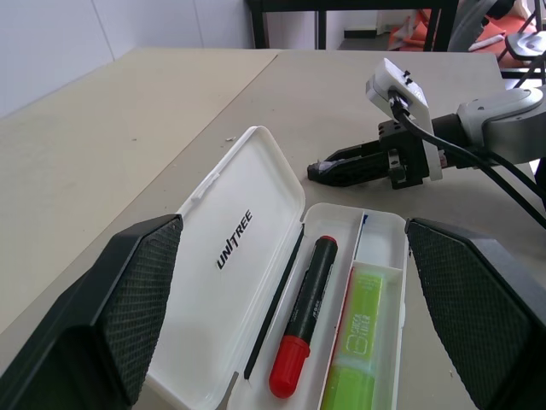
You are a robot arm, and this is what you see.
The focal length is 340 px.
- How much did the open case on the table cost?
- I can't tell from the photo what the case cost.
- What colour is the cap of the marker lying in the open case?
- The marker's cap is red.
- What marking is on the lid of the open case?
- The word UNITREE in dark letters
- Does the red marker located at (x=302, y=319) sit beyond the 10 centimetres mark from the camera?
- Yes
